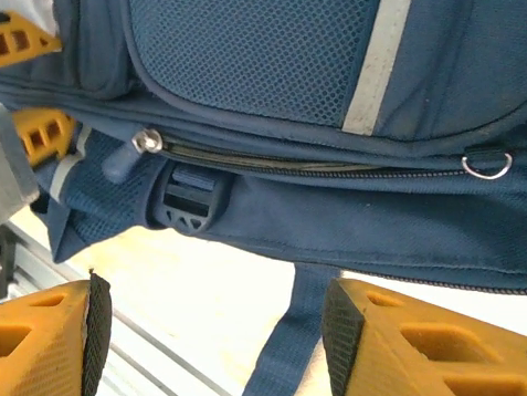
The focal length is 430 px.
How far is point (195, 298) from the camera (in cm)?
27.4
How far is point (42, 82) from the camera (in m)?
0.237
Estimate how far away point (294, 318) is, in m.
0.232
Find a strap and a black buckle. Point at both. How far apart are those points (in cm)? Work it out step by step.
Strap: pixel (287, 355), depth: about 23.6 cm
Black buckle: pixel (190, 195), depth: about 21.0 cm
Offset in the image plane: about 10.5 cm
Depth offset = 23.6 - 21.0 = 2.6 cm
Total distance = sqrt(offset in the image plane^2 + depth offset^2) = sqrt(10.5^2 + 2.6^2) = 10.8 cm
